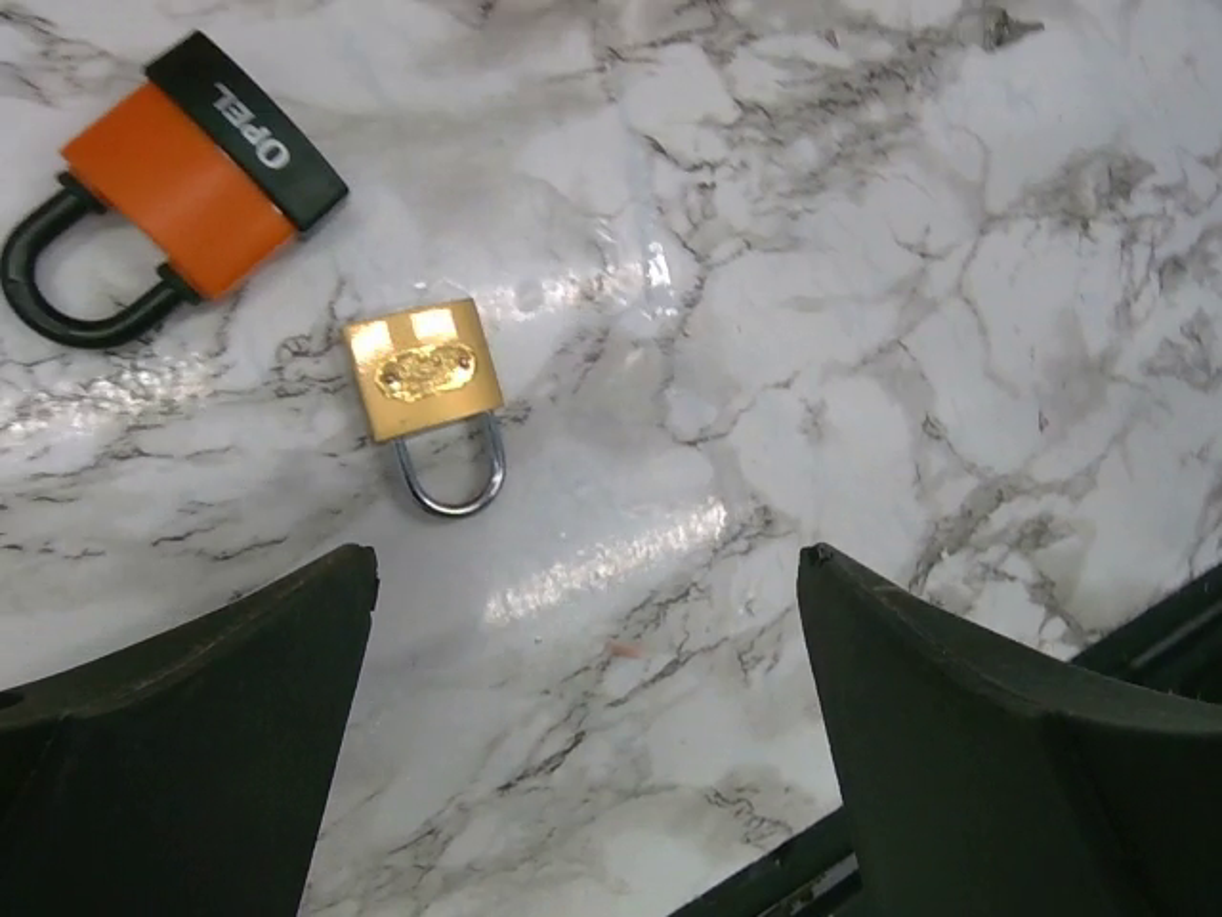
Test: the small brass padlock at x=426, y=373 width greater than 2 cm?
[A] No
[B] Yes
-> B
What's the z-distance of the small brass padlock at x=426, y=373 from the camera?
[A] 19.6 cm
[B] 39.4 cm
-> A
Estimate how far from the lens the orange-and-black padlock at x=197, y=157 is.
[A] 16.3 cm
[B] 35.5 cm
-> A
